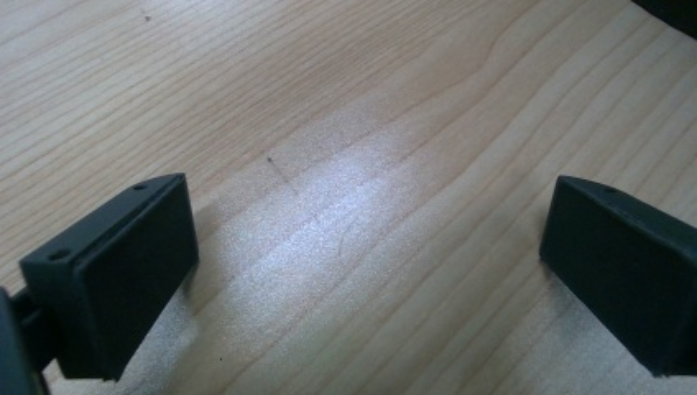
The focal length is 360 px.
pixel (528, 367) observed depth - 9 centimetres
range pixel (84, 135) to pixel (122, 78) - 2 centimetres
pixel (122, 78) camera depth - 11 centimetres
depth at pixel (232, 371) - 9 centimetres
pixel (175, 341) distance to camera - 9 centimetres
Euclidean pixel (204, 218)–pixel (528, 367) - 9 centimetres
